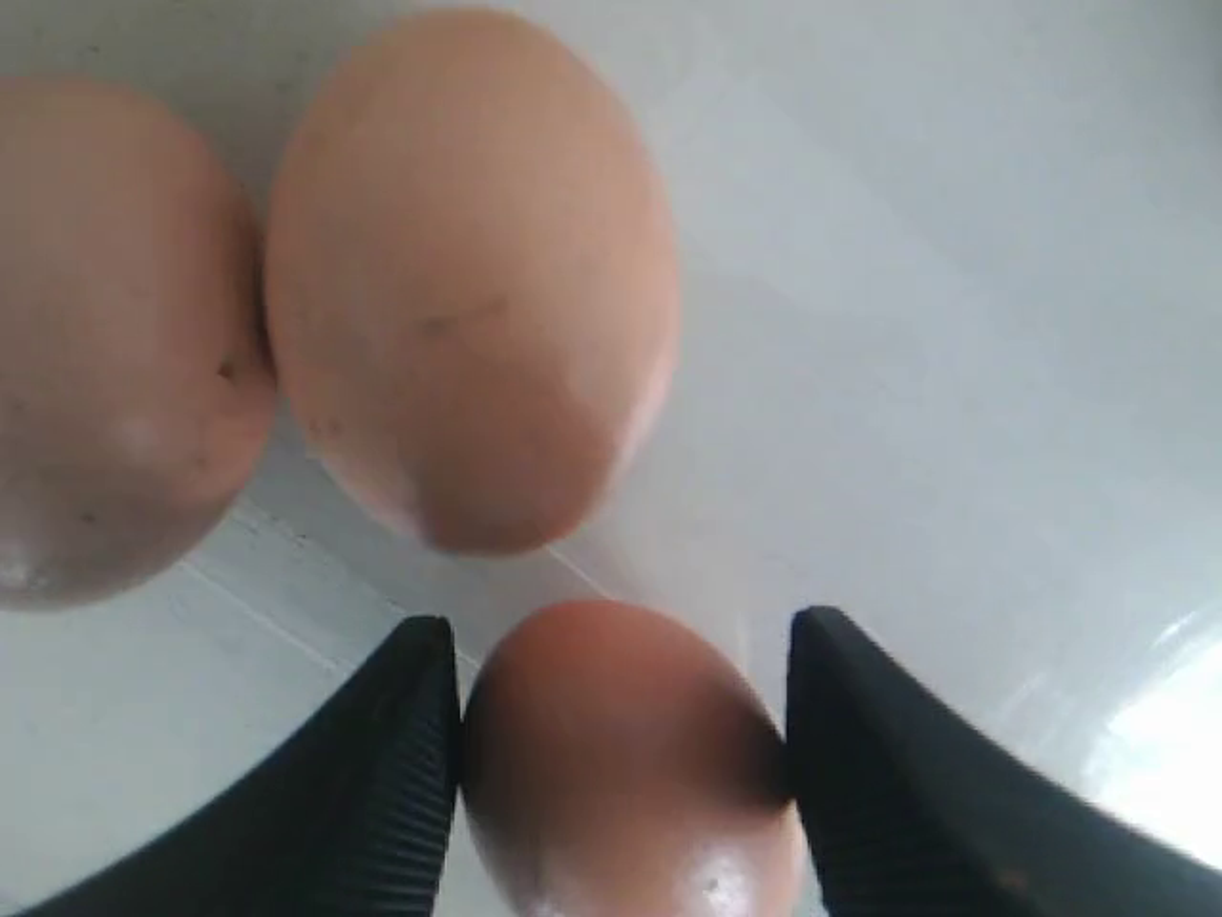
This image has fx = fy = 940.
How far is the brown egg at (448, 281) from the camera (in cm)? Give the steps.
Actual size ≈ 4.0 cm
Edges: (268, 281), (676, 281)
Size in the image = 676 - 268 = 408 px
Distance = focal length · actual size / size in the image = 940 · 4.0 / 408 = 9.2 cm
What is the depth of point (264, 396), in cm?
10.0
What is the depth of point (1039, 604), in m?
0.15
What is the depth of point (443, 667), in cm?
10.9
